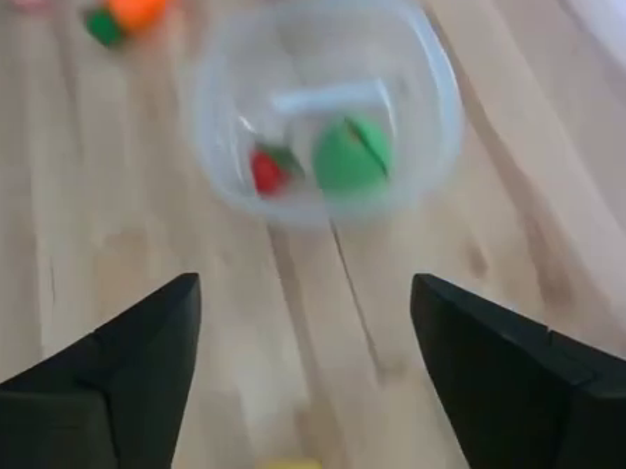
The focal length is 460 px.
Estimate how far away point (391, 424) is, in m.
0.27
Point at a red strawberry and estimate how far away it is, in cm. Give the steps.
Pixel: (269, 175)
Endpoints: (250, 161), (280, 190)
Size in the image = √((280 - 250)² + (190 - 161)²) = 42 px
Physical size ≈ 3.2 cm
Distance = focal length · physical size / size in the image = 460 · 3.2 / 42 = 35.0 cm
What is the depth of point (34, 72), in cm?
41.2
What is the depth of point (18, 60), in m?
0.42
